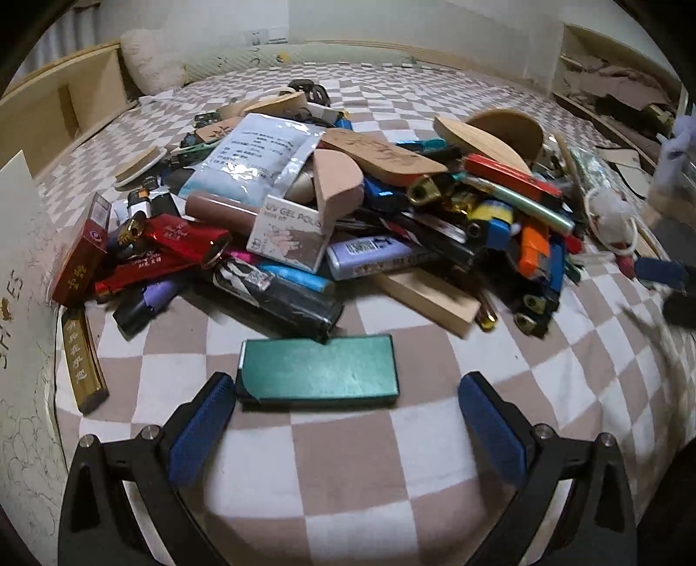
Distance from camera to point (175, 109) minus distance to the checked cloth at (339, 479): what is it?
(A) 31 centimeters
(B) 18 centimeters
(A) 31 centimeters
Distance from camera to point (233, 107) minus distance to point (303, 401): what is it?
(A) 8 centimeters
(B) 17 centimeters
(B) 17 centimeters
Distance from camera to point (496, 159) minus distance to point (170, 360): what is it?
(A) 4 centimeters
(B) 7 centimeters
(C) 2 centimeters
(A) 4 centimeters
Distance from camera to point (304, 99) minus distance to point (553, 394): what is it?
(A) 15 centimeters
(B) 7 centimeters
(A) 15 centimeters
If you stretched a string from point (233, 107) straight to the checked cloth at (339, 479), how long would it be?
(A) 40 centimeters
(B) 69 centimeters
(A) 40 centimeters
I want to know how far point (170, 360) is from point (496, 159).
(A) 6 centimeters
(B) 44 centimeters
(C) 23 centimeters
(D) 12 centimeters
(C) 23 centimeters
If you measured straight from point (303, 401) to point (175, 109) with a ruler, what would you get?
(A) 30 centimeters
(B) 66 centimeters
(B) 66 centimeters
